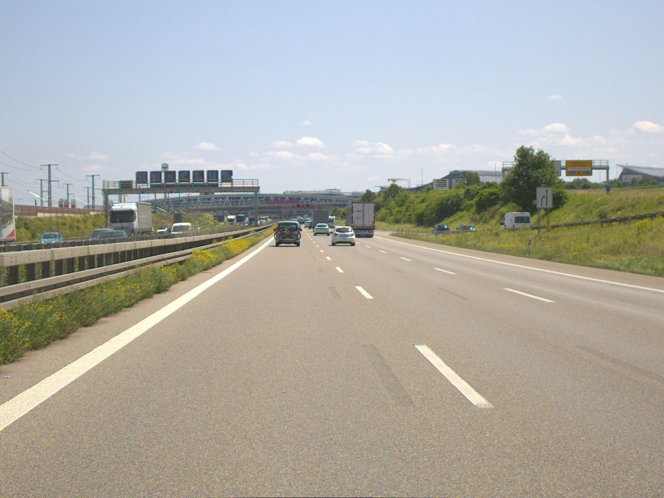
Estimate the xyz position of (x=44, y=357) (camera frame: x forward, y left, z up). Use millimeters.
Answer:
(16258, 3294, -1230)

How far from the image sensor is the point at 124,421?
10999 millimetres

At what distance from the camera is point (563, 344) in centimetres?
1856

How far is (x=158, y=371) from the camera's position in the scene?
14.8m

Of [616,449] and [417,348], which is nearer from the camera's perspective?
[616,449]

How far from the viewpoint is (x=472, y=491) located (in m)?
8.27

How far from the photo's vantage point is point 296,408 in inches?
469

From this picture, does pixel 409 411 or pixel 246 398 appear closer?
pixel 409 411

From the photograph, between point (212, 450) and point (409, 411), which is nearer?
point (212, 450)

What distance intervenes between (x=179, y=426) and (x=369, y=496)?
2.98m

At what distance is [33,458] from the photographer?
9258mm

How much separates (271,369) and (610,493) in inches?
281

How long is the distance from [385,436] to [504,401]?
232cm

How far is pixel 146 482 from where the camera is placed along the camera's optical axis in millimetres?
8444

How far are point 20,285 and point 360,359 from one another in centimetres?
565

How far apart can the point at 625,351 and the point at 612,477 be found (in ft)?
30.5

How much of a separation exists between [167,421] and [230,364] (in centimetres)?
446

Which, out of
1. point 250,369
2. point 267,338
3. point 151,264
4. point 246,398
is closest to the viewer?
point 246,398

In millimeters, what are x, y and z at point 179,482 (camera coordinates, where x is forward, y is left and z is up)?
(8358, 898, -1366)

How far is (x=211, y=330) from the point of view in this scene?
2041 cm

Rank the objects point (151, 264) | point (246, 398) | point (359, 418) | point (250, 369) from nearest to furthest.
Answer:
point (359, 418), point (246, 398), point (250, 369), point (151, 264)

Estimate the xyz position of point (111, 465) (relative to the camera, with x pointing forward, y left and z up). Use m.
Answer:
(9.03, 1.40, -1.36)

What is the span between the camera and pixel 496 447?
983cm
